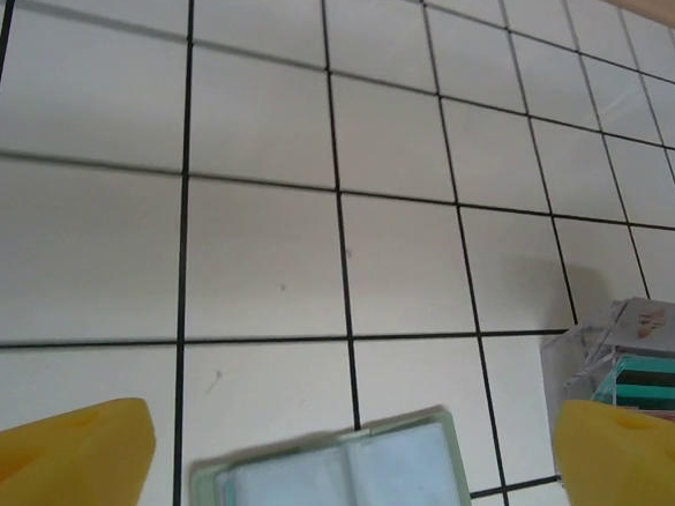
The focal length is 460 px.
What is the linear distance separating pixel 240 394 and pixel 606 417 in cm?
20.2

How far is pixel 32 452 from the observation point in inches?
2.81

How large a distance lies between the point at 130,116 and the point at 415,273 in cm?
20.6

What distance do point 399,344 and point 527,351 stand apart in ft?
0.35

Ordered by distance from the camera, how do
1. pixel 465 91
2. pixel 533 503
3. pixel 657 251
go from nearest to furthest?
pixel 533 503 < pixel 465 91 < pixel 657 251

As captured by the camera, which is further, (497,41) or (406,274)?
(497,41)

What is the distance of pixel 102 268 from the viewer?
242mm

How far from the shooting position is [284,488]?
236 mm

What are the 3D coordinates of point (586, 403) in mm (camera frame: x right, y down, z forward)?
(47, 28, 84)

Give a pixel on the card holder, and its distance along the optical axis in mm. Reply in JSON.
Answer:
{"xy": [338, 483], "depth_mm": 247}

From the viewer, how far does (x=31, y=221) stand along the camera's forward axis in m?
0.24

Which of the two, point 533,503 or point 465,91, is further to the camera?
point 465,91

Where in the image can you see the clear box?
[609, 333]

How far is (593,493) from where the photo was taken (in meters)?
0.08

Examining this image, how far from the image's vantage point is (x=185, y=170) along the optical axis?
0.28 metres

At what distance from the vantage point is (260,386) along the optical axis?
25.3 cm

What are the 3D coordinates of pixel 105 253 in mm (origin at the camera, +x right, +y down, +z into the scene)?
(-124, 0, 245)

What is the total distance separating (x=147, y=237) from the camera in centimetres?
25.6

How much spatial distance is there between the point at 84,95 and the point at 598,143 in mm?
446
